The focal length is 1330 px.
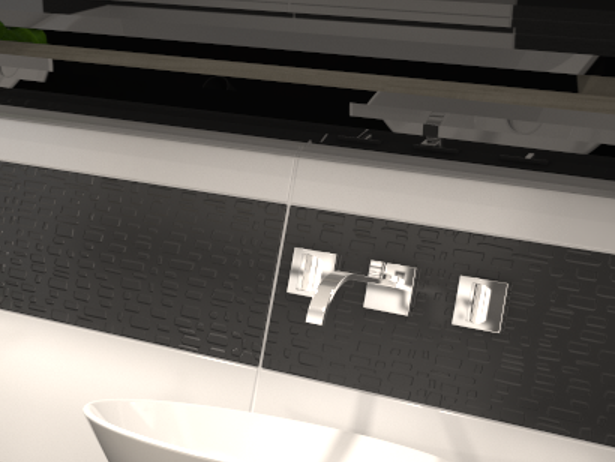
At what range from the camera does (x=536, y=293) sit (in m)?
2.04

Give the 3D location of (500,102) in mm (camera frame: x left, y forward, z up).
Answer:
(-265, 1868, 178)

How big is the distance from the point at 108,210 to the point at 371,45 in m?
0.68

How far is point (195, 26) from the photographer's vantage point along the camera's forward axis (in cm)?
206

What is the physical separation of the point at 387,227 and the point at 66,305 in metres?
0.64

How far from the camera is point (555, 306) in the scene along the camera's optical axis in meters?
2.02

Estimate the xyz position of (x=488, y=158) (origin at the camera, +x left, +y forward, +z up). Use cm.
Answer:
(-26, 196, 11)

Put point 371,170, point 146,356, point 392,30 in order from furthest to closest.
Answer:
point 146,356
point 371,170
point 392,30

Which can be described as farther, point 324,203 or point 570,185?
point 324,203

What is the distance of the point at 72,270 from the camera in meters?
2.41

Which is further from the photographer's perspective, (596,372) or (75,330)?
(75,330)

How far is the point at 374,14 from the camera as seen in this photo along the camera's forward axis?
1.92m

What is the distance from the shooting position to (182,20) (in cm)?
207

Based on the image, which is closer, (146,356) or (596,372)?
(596,372)

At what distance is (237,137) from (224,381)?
0.42 metres

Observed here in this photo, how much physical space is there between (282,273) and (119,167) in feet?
1.27

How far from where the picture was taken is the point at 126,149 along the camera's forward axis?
94.0 inches

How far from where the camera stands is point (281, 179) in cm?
225

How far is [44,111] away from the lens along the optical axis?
2348 mm

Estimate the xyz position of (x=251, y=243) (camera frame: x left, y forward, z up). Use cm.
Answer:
(10, 226, -2)

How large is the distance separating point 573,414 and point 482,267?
0.26m

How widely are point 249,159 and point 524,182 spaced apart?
0.50 metres

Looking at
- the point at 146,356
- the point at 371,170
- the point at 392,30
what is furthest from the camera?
the point at 146,356
